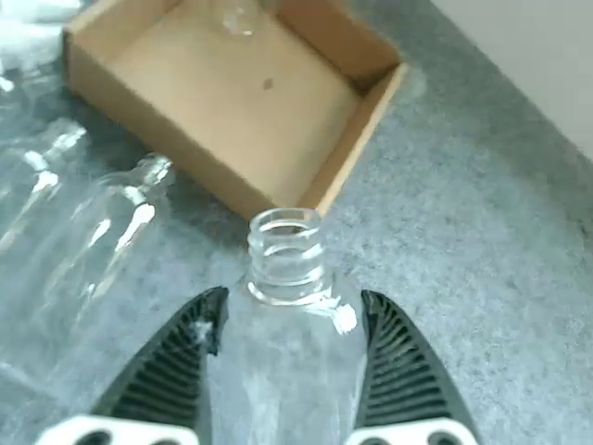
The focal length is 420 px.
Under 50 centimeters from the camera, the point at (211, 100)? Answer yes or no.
Yes.
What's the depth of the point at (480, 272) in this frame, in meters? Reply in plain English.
Looking through the camera, the point at (480, 272) is about 0.326 meters away.
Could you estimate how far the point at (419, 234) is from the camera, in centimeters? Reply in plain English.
Seen from the camera, the point at (419, 234) lies at a depth of 30.9 centimeters.
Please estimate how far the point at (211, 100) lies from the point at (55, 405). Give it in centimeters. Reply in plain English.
As the crow flies, the point at (211, 100) to the point at (55, 405) is 18.3 centimeters.
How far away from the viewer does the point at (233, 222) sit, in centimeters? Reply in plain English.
In this image, the depth of the point at (233, 222) is roughly 24.5 centimeters.
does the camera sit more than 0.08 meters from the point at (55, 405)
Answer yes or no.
Yes.
